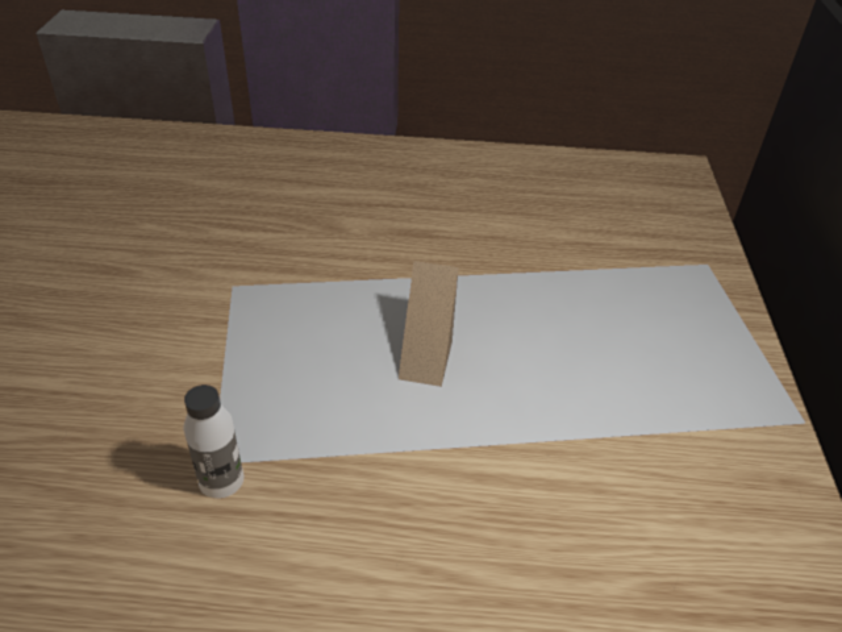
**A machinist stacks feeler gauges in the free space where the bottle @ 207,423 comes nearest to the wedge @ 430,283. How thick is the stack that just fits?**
19.9 centimetres

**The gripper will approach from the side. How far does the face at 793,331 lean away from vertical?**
0°

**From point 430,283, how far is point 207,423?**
28.9 centimetres

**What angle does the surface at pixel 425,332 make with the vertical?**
33°

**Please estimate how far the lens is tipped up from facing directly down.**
48°

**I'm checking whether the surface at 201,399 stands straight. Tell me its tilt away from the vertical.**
90°

